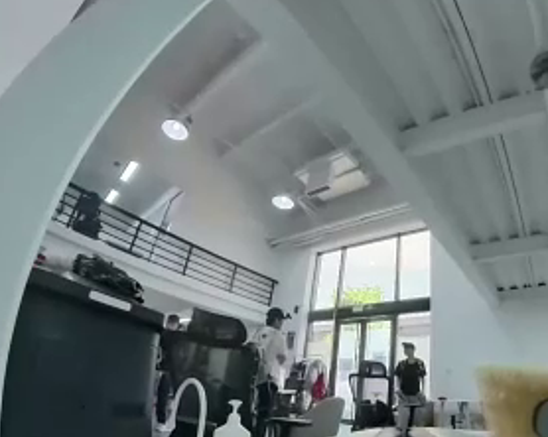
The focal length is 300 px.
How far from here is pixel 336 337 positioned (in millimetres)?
5972

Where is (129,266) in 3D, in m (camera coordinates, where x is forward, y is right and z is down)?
(5.516, -2.606, 0.758)

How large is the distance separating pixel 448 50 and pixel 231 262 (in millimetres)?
6181

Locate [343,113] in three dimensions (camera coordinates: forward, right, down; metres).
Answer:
(1.742, 0.375, -0.630)

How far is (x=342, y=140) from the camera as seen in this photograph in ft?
17.710

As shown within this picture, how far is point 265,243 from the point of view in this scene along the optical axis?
773.2 centimetres

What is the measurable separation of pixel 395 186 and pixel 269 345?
6.358 ft

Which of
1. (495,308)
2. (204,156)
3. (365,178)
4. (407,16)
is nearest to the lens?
(407,16)

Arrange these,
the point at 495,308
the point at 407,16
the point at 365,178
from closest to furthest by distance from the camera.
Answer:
1. the point at 407,16
2. the point at 495,308
3. the point at 365,178

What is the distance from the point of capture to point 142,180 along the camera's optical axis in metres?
6.084

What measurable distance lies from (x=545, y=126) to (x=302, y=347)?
6101 mm

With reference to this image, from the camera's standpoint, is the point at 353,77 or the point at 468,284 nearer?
the point at 353,77

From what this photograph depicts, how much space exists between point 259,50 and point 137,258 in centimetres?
395.8

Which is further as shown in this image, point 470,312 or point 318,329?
point 318,329

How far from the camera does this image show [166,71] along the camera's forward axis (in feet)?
17.197

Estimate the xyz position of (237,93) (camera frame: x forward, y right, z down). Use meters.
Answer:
(5.270, -0.680, -2.087)

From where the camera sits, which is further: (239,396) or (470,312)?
(470,312)

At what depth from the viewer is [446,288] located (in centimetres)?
442.4

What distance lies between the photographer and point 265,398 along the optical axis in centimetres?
252.8

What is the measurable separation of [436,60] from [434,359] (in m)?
4.428

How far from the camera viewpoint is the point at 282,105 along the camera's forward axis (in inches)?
206.02

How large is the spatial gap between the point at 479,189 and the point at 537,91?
109.4cm

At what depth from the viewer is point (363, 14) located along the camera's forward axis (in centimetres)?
146.3
